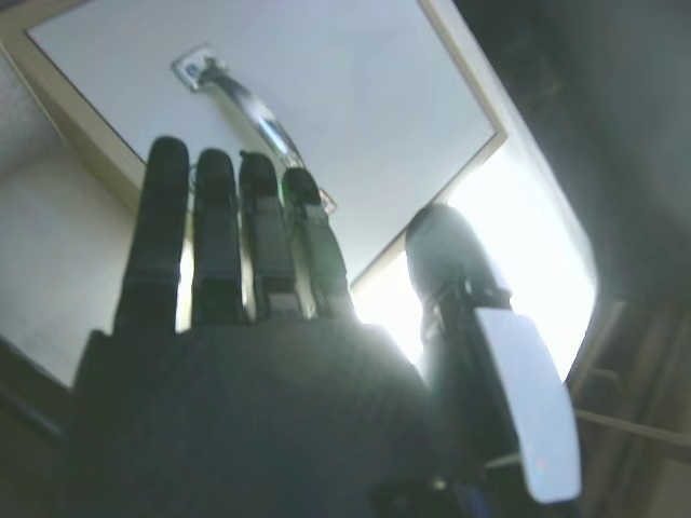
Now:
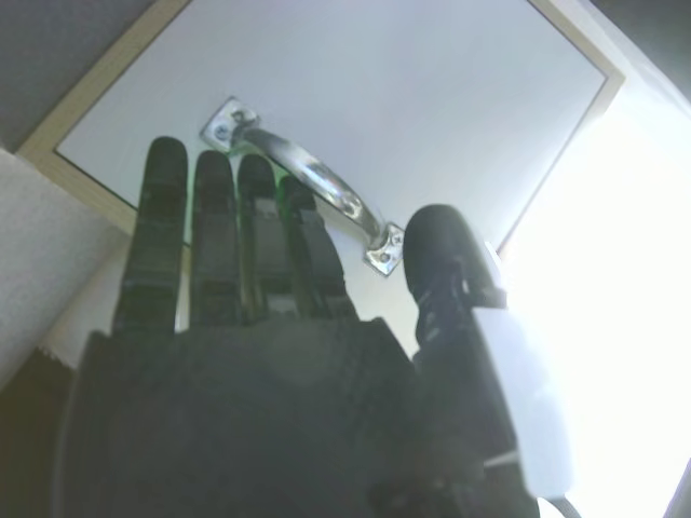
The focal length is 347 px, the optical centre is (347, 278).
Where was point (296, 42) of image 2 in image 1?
[273, 23]
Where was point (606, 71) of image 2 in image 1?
[497, 128]
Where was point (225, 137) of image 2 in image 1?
[194, 74]
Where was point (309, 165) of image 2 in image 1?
[266, 119]
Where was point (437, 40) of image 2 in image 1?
[383, 62]
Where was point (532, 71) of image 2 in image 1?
[445, 109]
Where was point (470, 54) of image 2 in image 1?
[404, 81]
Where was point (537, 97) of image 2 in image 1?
[445, 129]
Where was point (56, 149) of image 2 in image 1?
[28, 33]
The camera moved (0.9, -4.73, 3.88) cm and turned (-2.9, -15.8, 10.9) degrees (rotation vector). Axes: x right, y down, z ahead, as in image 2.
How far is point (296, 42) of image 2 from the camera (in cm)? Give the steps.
In image 1: (273, 23)
Lens distortion: too large to triangulate
Depth by eye: about 20.5 cm
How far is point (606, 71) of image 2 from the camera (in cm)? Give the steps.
In image 1: (497, 128)
Lens distortion: too large to triangulate
Depth by eye: about 24.1 cm
